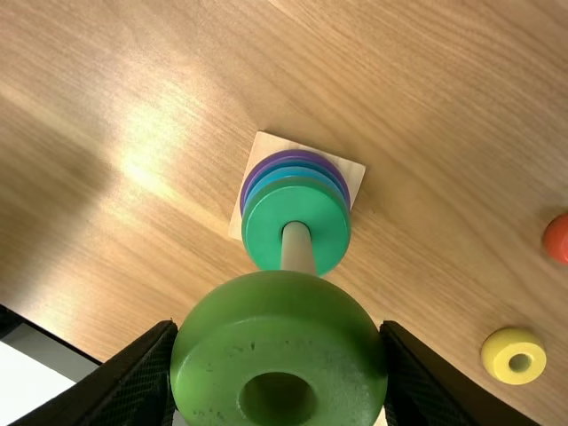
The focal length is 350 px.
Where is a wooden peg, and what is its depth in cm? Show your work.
Pixel: (297, 253)
Opposite edges: (281, 248), (311, 248)
Apparent size = 311 − 281 = 30 px
Actual size ≈ 1.3 cm
Depth = focal length × actual size ÷ apparent size = 350 × 1.3 ÷ 30 = 15.2 cm
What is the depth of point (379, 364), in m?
0.08
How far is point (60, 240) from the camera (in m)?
0.29
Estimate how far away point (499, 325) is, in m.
0.30
